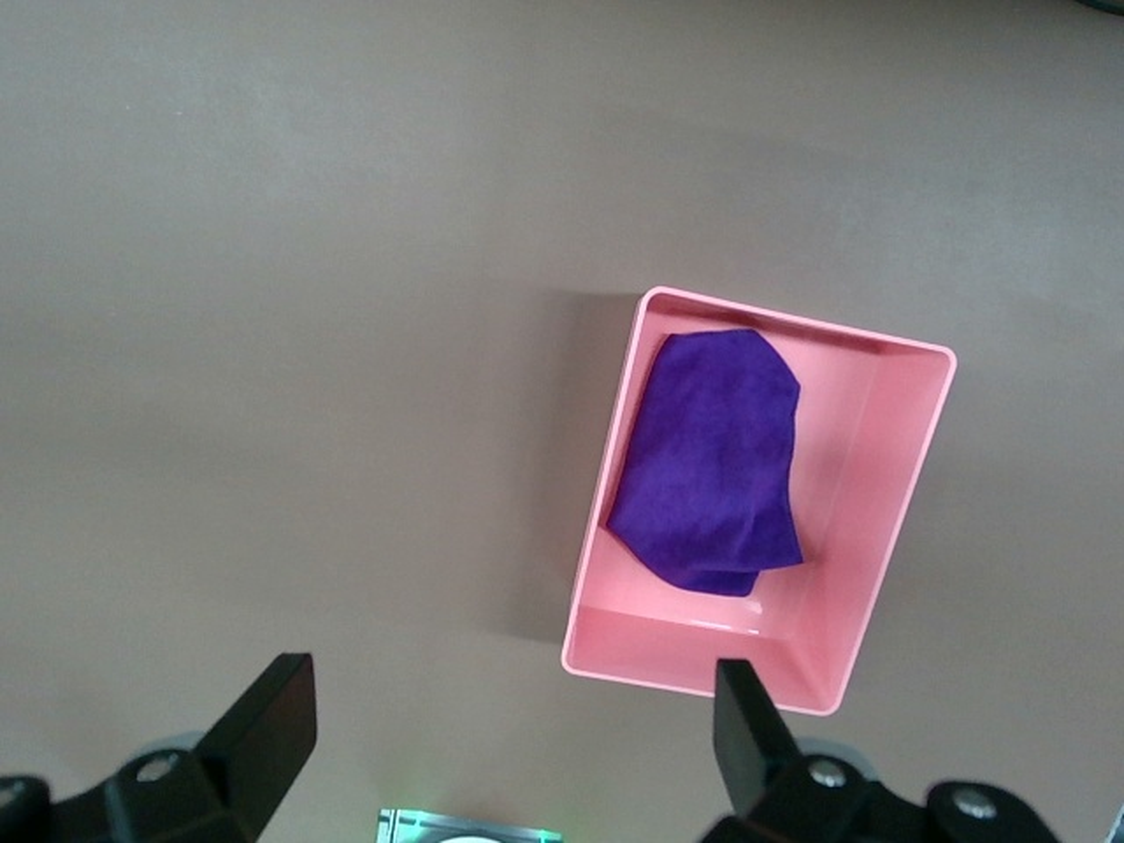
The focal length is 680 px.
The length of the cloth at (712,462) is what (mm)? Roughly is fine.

240 millimetres.

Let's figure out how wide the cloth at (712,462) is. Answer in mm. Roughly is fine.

149 millimetres.

